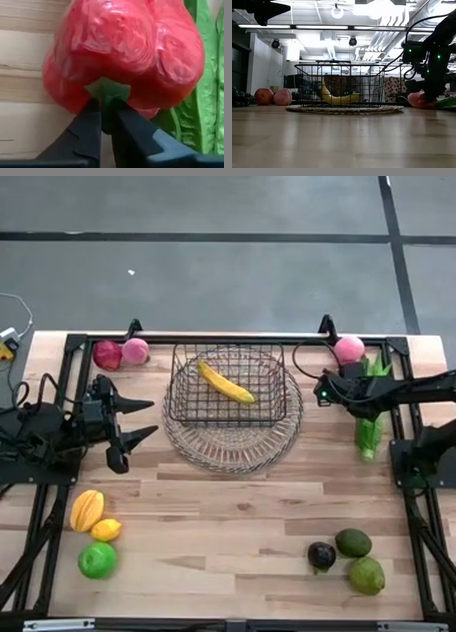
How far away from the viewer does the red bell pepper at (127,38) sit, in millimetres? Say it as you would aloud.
eighty-nine millimetres

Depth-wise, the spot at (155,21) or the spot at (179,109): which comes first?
the spot at (155,21)

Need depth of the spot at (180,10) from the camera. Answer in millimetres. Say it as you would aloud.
one hundred sixteen millimetres

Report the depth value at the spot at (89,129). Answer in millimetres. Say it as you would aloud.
seventy-four millimetres

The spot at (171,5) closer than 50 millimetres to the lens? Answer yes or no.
no

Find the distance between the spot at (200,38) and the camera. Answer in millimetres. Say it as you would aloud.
one hundred twelve millimetres

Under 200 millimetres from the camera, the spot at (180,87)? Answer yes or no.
yes

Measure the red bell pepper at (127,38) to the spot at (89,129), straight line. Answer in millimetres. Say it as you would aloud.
thirty-seven millimetres

